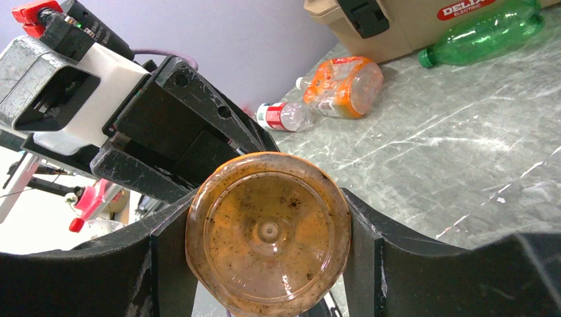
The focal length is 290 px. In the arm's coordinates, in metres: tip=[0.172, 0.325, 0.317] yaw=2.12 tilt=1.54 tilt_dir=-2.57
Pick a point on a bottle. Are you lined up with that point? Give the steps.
Bottle: at (489, 35)
Spot straight below the gripper: (444, 297)
Error right in the image ≈ 0.176 m
Error up in the image ≈ 0.309 m
Image right, in the arm's axes = (cos(yaw), sin(yaw)) = (cos(2.12), sin(2.12)) = (-0.522, 0.853)
Image up, in the arm's axes = (-sin(yaw), cos(yaw)) = (-0.853, -0.522)
Move = error right * image right + error up * image up = 0.176 * (-0.522, 0.853) + 0.309 * (-0.853, -0.522) = (-0.355, -0.011) m
New position = tip + move = (0.172, 0.325) + (-0.355, -0.011) = (-0.183, 0.314) m
Distance to move = sqrt((-0.355)^2 + (-0.011)^2) = 0.355 m
Lined up (within 0.02 m)? 0.355 >= 0.02, so no
